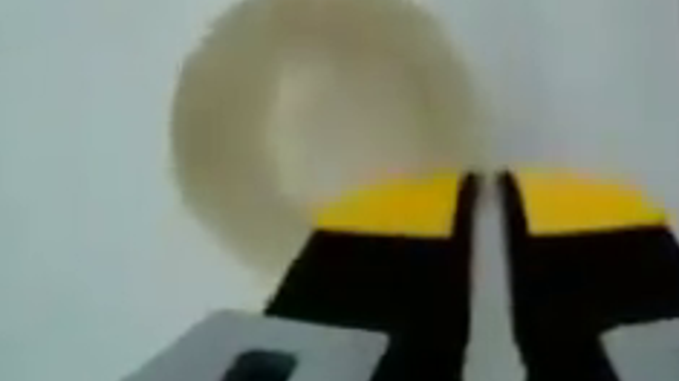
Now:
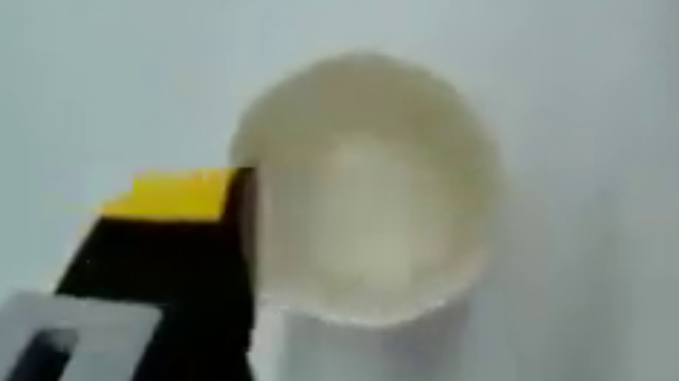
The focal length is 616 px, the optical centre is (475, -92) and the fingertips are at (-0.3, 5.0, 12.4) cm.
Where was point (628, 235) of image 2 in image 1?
[617, 110]
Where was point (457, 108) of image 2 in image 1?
[420, 25]
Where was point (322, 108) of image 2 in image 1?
[267, 46]
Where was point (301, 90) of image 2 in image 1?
[243, 31]
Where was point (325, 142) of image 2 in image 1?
[273, 91]
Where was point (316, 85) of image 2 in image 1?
[259, 23]
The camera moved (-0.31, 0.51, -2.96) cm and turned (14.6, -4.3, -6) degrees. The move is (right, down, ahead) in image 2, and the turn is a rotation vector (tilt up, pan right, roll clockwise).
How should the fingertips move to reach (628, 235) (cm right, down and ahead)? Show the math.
Match in image 1: (617, 110)
Lens distortion: too large to triangulate
Depth by eye ≈ 23.7 cm
Right of the camera ≈ 6.7 cm
Down from the camera ≈ 14.4 cm
From the fingertips = (right, down, depth) - fingertips = (6.7, 14.4, 23.7) - (-0.3, 5.0, 12.4) = (7.0, 9.4, 11.3) cm
Is that point where the fingertips would close? no
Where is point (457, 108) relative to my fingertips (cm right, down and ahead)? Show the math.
Match in image 1: (420, 25)
Lens distortion: too large to triangulate
Depth by eye ≈ 16.3 cm
Right of the camera ≈ -0.5 cm
Down from the camera ≈ 5.5 cm
From the fingertips = (right, down, depth) - fingertips = (-0.5, 5.5, 16.3) - (-0.3, 5.0, 12.4) = (-0.2, 0.5, 3.9) cm
Is that point where the fingertips would close? no
